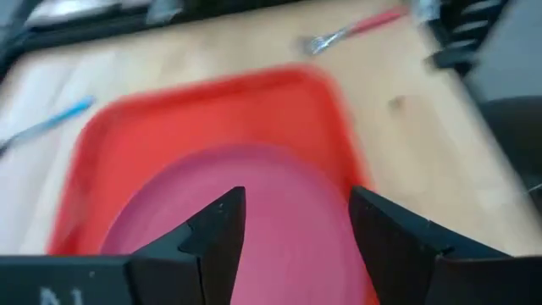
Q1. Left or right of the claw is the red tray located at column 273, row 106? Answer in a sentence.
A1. In the photo, the red tray located at column 273, row 106 is found to the left of the gripper.

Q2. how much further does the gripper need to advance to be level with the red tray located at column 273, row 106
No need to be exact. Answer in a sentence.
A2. Counting only the direction the gripper points, the red tray located at column 273, row 106 is ahead of the jaw tips by 28 centimetres.

